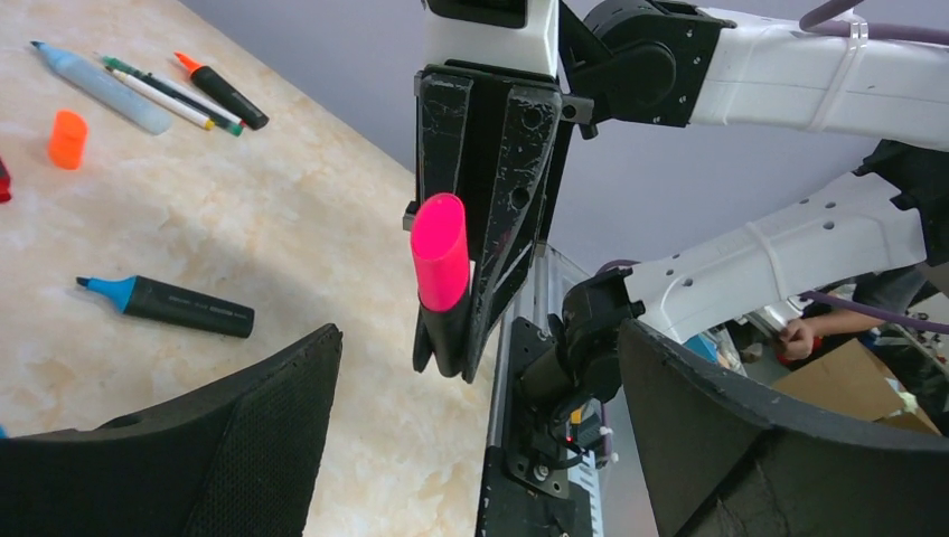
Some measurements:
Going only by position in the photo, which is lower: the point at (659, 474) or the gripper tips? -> the point at (659, 474)
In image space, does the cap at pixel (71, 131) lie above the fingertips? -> yes
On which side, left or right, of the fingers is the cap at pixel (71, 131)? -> left
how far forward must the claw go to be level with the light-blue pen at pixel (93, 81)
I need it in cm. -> 27.2 centimeters
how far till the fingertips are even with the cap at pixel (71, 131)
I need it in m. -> 0.190 meters
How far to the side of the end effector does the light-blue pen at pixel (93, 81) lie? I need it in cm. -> left 30.5 centimeters
